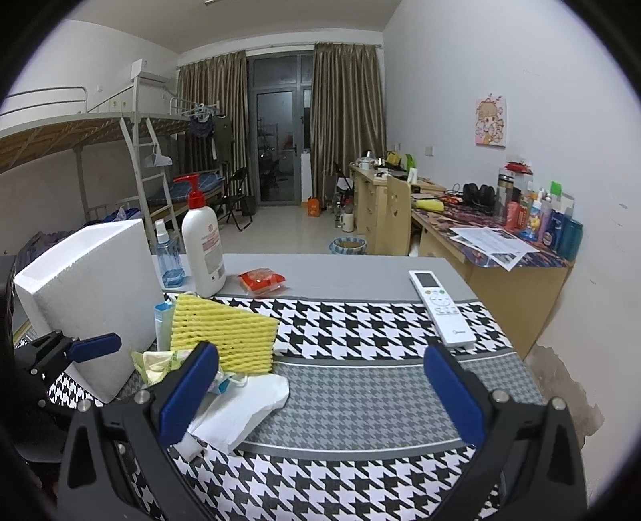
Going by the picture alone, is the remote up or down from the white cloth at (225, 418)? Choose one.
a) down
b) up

b)

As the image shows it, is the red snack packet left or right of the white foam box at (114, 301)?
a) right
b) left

a)

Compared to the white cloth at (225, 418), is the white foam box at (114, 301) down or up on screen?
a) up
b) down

a)

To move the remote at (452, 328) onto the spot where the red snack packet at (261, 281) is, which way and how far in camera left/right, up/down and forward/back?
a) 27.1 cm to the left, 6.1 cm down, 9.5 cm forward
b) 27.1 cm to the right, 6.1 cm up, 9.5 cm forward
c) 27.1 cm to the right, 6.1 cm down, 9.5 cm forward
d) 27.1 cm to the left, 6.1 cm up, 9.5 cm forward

d)

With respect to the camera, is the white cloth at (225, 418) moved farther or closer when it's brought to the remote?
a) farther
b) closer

a)

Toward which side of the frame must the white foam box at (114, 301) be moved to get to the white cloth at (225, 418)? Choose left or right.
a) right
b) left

a)

